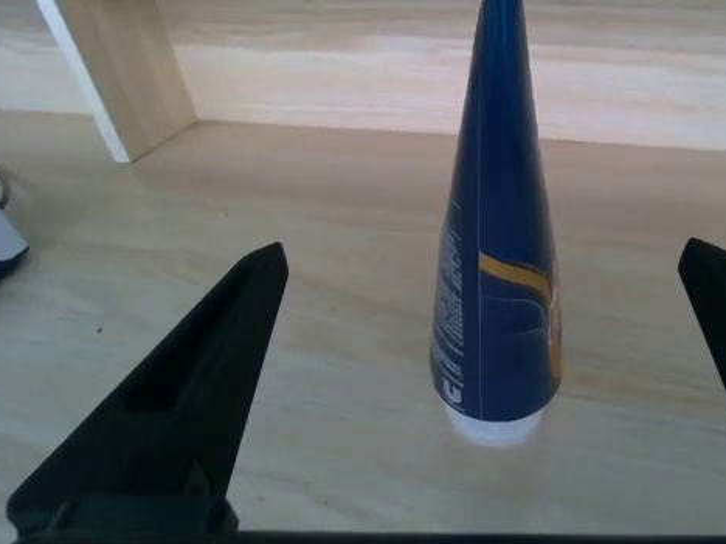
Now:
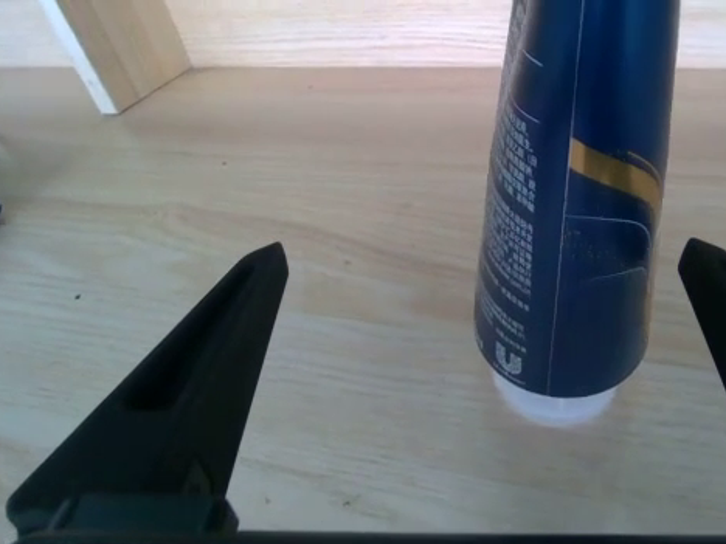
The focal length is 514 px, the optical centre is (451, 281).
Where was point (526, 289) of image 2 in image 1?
[460, 341]
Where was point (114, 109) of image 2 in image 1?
[126, 158]
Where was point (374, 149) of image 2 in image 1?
[359, 207]
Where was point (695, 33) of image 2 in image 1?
[636, 118]
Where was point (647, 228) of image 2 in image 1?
[541, 305]
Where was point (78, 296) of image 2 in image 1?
[100, 330]
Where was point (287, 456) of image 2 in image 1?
[278, 466]
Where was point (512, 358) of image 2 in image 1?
[454, 391]
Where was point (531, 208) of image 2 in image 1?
[460, 289]
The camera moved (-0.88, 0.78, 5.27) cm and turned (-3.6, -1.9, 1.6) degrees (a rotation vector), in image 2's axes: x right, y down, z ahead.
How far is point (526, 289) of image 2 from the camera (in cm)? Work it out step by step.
In image 1: (460, 341)
Lens distortion: small
With the camera's turn undone = (460, 341) rotated by (3.6, 1.9, -1.6) degrees = (478, 308)
Disparity in x = 478 - 526 = -48 px
Pixels from centre = 478 - 451 = 27 px
Depth = (focal length · move right - pixels from centre · move ahead) / disparity = (514 · (-0.88) - 27 · 5.27) / (-48) = (-452.32 - 142.29) / (-48) = -594.61 / (-48) = 12.4 cm
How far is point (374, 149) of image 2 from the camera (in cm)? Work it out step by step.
In image 1: (359, 207)
Lens distortion: small
With the camera's turn undone = (359, 207) rotated by (3.6, 1.9, -1.6) degrees = (373, 177)
Disparity in y = 177 - 149 = 28 px
Pixels from centre = 177 - 281 = -104 px
Depth = (focal length · move down - pixels from centre · move ahead) / disparity = (514 · 0.78 - (-104) · 5.27) / 28 = (400.92 - (-548.08)) / 28 = 949 / 28 = 33.9 cm
